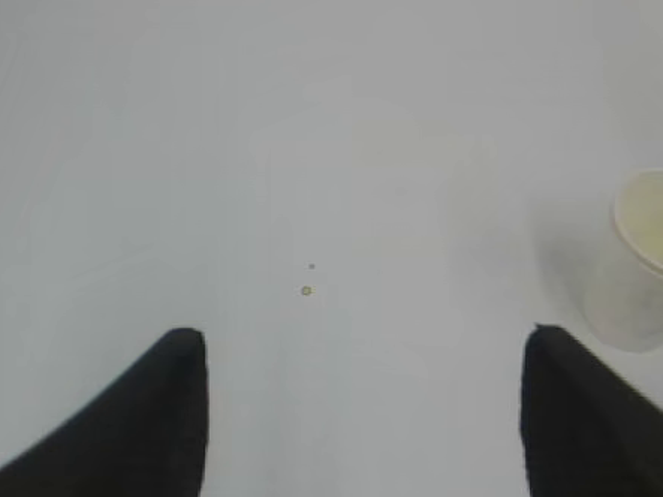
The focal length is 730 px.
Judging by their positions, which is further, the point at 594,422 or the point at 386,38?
the point at 386,38

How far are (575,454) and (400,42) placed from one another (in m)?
0.504

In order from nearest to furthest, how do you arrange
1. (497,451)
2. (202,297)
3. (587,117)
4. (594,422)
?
(594,422) < (497,451) < (202,297) < (587,117)

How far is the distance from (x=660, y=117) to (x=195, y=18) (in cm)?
36.0

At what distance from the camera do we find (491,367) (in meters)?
0.407

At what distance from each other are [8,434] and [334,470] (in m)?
0.162

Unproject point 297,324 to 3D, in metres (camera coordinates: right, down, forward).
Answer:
(-0.019, 0.042, 0.419)

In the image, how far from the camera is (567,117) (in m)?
0.521

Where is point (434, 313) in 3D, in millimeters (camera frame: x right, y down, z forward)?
(59, 37, 426)

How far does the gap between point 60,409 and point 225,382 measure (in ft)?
0.271

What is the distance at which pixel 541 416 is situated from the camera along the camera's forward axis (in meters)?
0.111

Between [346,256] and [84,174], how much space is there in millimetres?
179

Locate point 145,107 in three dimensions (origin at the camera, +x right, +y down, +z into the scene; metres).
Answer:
(-0.130, -0.099, 0.516)

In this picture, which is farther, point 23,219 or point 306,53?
point 306,53

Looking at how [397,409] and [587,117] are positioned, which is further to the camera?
[587,117]

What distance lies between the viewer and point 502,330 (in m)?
0.421

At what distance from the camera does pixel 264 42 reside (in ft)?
1.837

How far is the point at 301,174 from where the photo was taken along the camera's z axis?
1.586 feet

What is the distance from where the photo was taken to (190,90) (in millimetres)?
526

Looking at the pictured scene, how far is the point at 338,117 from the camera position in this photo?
1.690 ft

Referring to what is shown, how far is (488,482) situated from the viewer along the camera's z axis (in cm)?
37.1

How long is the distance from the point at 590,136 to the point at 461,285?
0.163 meters

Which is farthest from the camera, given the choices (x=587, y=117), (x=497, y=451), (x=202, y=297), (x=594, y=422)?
(x=587, y=117)
